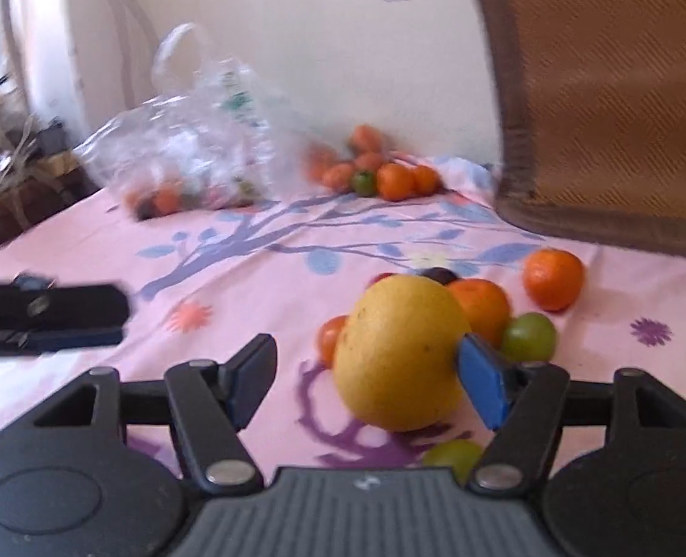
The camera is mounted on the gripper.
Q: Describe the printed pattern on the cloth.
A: The pink cloth is printed with branches, leaves and flowers.
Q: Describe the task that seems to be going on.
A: The gripper seems to be picking up or sorting fruit on a cloth-covered surface.
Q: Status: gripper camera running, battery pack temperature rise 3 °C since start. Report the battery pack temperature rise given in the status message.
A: 3 °C
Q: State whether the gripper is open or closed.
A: The gripper is open, with a gap between its fingers.
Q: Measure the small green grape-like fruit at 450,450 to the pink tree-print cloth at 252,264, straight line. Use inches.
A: approximately 9.3 inches
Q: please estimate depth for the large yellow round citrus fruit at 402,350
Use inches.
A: approximately 5.5 inches
